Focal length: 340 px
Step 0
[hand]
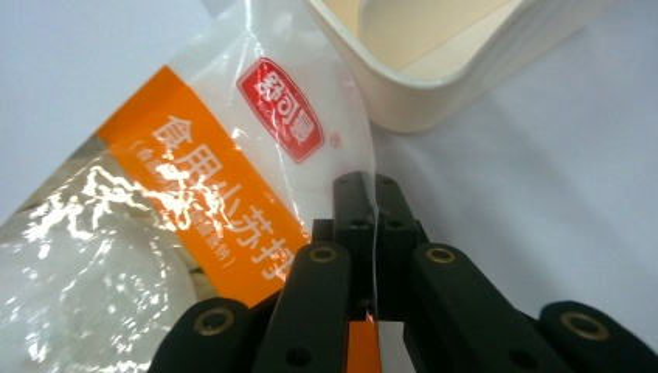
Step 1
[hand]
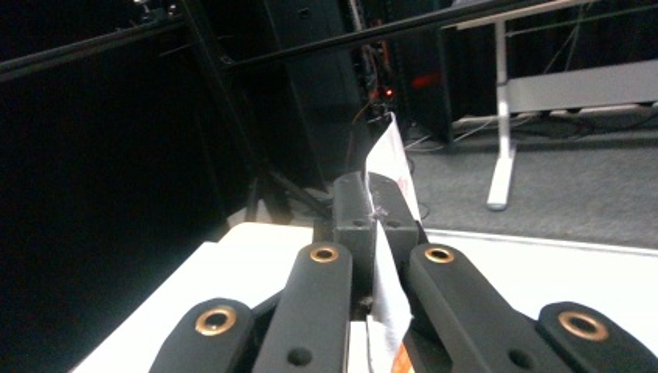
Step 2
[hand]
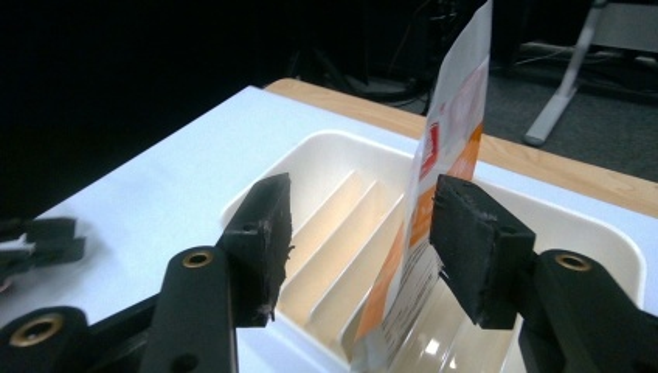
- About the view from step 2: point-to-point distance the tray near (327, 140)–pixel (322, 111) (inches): 8.5
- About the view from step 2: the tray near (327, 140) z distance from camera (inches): 11.7
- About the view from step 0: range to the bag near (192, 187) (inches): 4.5
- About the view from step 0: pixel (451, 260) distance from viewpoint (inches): 2.8
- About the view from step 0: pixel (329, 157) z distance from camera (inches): 4.8
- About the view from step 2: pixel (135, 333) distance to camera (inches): 2.6
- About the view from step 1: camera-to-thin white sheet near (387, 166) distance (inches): 5.0
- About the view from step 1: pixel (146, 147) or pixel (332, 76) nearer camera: pixel (146, 147)
